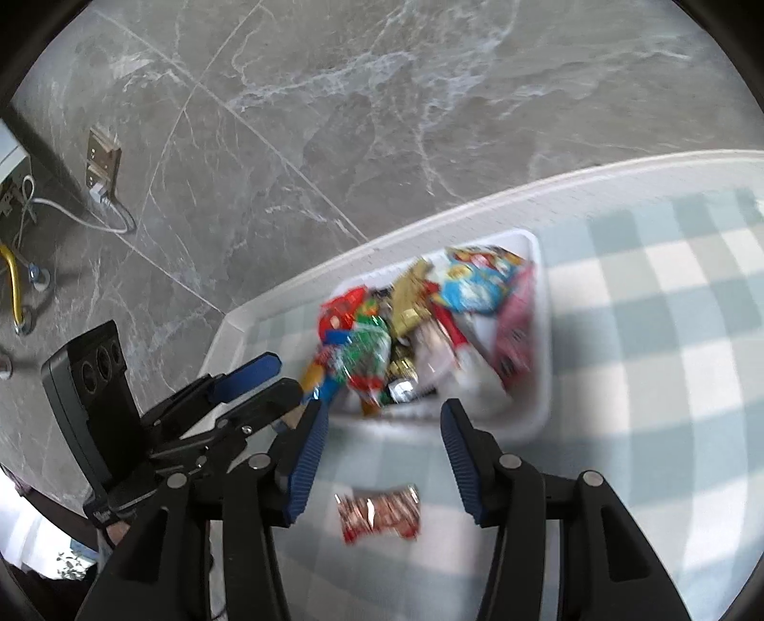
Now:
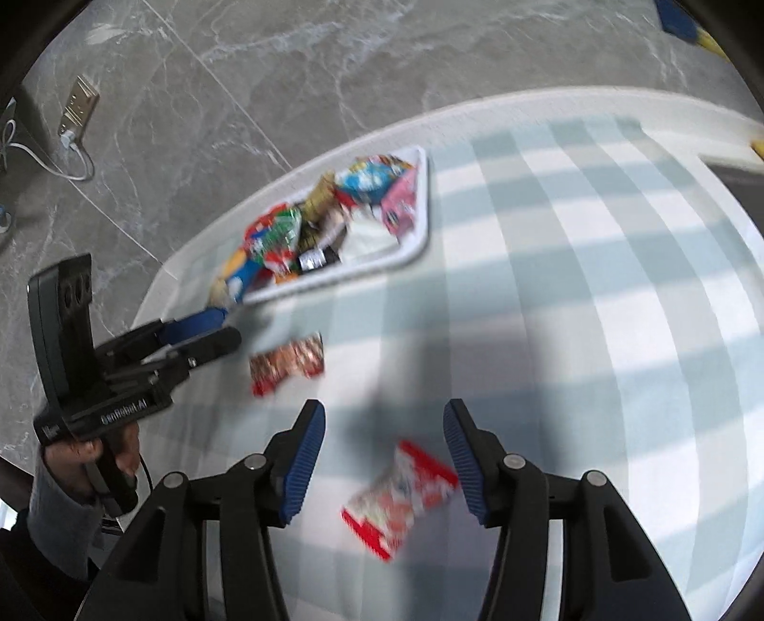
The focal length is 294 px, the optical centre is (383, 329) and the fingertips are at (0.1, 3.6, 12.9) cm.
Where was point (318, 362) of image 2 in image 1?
[414, 520]
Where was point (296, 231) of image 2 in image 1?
[384, 356]
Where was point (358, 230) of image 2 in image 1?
[465, 381]
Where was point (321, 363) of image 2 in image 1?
[417, 521]
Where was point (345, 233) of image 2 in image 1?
[447, 377]
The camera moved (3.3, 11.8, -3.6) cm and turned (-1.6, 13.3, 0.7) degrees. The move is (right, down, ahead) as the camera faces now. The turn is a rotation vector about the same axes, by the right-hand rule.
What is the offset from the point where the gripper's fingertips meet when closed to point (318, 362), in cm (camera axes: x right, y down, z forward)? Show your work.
In image 1: (414, 520)
Lens distortion: too large to triangulate
Depth ≈ 23.3 cm
Right of the camera ≈ -5.3 cm
Down from the camera ≈ 2.7 cm
Offset = (right, down, depth) - fingertips = (-5.3, 2.7, 23.3) - (0.1, 3.6, 12.9) = (-5.4, -0.9, 10.4) cm
Would the fingertips close on that exact spot? no
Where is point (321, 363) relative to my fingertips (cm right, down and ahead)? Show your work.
In image 1: (417, 521)
Lens distortion: too large to triangulate
Depth ≈ 23.5 cm
Right of the camera = (x - centre x) · depth / focal length = (321 - 383) · 23.5 / 294 = -5.0 cm
Down from the camera = (y - centre y) · depth / focal length = (363 - 329) · 23.5 / 294 = 2.7 cm
Offset = (right, down, depth) - fingertips = (-5.0, 2.7, 23.5) - (0.1, 3.6, 12.9) = (-5.1, -0.9, 10.6) cm
Would the fingertips close on that exact spot? no
